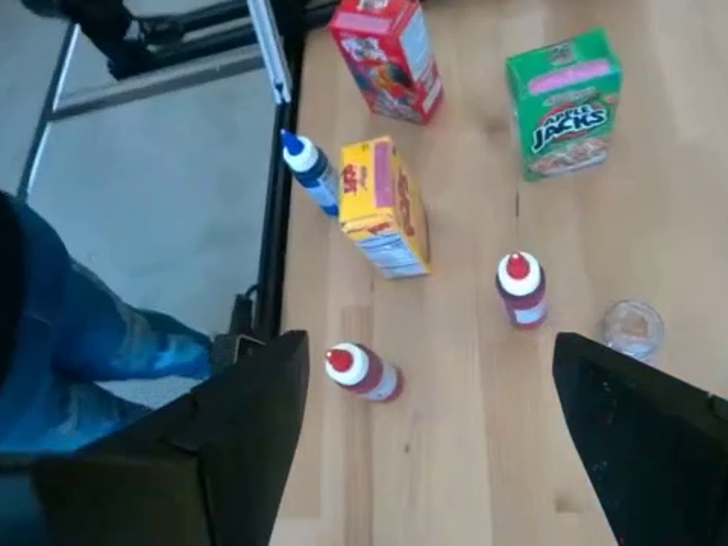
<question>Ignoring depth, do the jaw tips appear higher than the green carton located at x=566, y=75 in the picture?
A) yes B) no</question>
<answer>B) no</answer>
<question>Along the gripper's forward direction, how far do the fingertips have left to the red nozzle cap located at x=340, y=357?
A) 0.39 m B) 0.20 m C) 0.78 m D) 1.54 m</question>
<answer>B) 0.20 m</answer>
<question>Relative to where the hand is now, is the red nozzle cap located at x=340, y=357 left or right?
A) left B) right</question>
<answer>A) left</answer>
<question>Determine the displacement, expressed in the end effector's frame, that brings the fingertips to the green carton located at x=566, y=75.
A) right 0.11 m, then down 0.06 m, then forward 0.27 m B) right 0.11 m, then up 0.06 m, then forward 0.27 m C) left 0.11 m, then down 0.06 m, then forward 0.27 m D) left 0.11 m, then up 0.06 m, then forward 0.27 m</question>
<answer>B) right 0.11 m, then up 0.06 m, then forward 0.27 m</answer>
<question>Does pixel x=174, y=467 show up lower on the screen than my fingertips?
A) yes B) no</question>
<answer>A) yes</answer>
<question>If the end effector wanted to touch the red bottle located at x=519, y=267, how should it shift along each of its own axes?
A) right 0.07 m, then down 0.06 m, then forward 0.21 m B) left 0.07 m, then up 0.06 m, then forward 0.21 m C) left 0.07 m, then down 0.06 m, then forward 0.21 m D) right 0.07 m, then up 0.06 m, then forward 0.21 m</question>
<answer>A) right 0.07 m, then down 0.06 m, then forward 0.21 m</answer>
